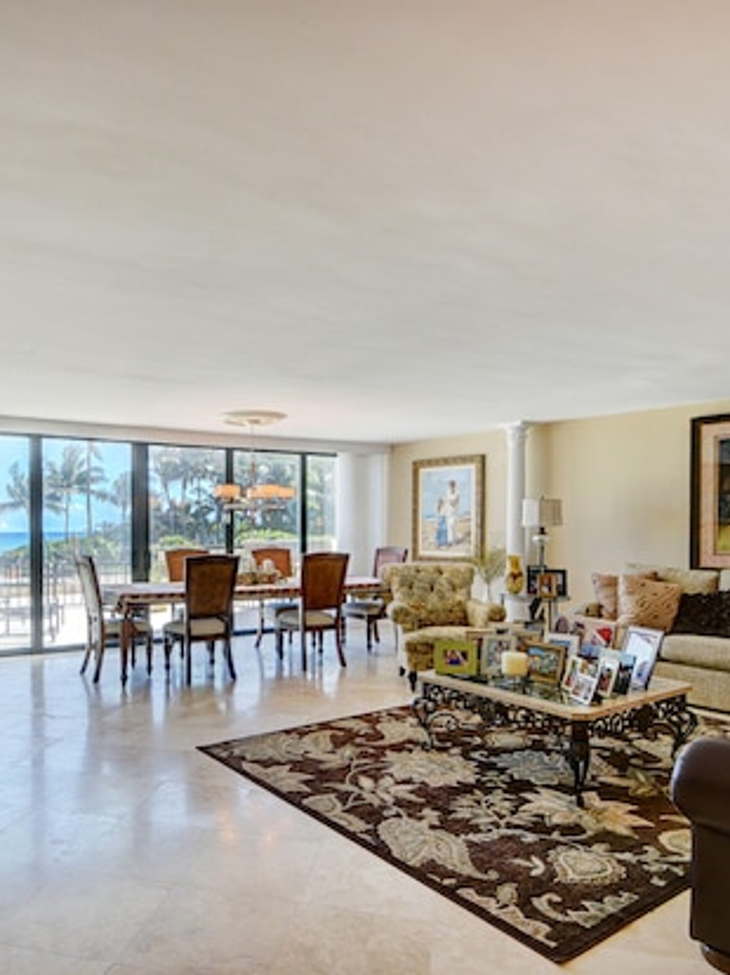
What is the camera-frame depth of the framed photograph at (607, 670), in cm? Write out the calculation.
Opposite edges: (609, 649), (607, 697)
Actual span parallel to the image plane ≈ 23.3 cm
Span in pixels = sqrt((609 - 607)^2 + (697 - 649)^2) = 48 px
Focal length ≈ 720 px
Distance = focal length * actual span / span in pixels = 720 * 23.3 / 48 = 349.5 cm
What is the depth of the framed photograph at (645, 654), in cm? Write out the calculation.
Opposite edges: (646, 627), (631, 691)
Actual span parallel to the image plane ≈ 32.8 cm
Span in pixels = sqrt((646 - 631)^2 + (691 - 627)^2) = 66 px
Distance = focal length * actual span / span in pixels = 720 * 32.8 / 66 = 357.8 cm
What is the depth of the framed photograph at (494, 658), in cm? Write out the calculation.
Opposite edges: (493, 632), (493, 679)
Actual span parallel to the image plane ≈ 27.1 cm
Span in pixels = 679 - 632 = 47 px
Distance = focal length * actual span / span in pixels = 720 * 27.1 / 47 = 415.1 cm
